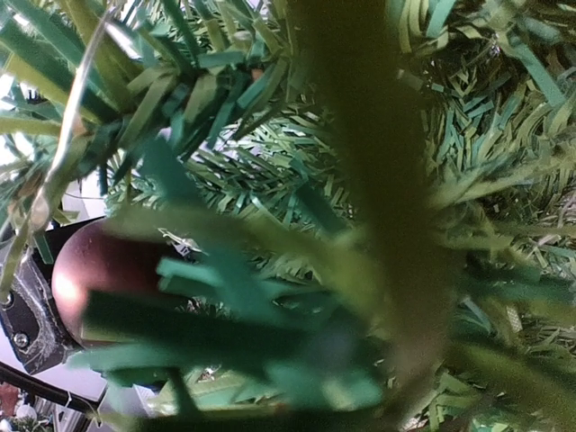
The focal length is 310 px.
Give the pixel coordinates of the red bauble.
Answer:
(90, 270)

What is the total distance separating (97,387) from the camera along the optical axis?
58.4 cm

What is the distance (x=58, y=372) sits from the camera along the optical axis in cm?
52.2

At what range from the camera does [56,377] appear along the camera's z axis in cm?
51.5
